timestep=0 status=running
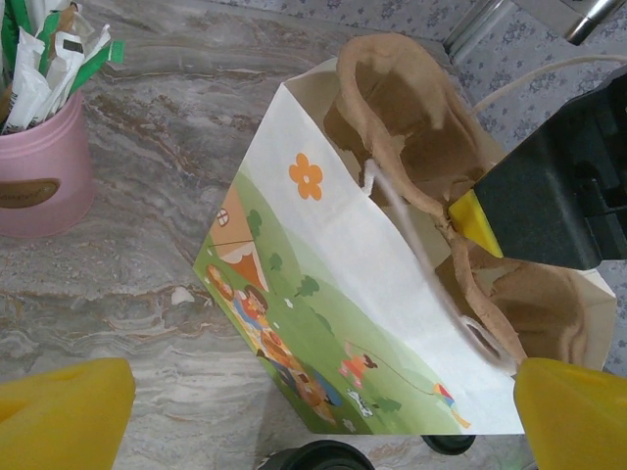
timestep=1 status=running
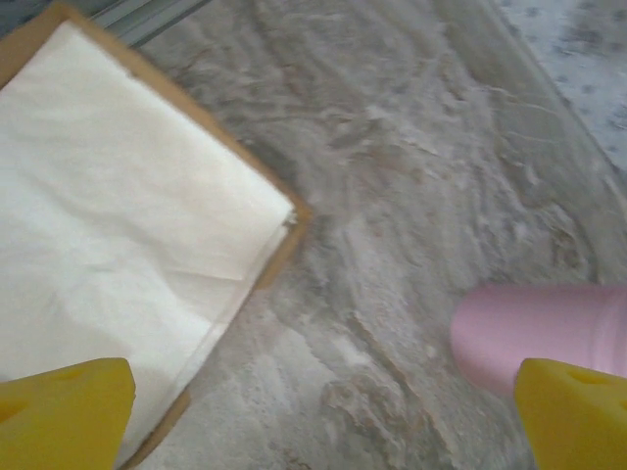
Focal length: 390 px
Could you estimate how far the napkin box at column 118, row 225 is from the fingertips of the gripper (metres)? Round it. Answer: roughly 0.22 m
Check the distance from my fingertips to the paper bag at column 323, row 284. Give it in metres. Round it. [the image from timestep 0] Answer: roughly 0.14 m
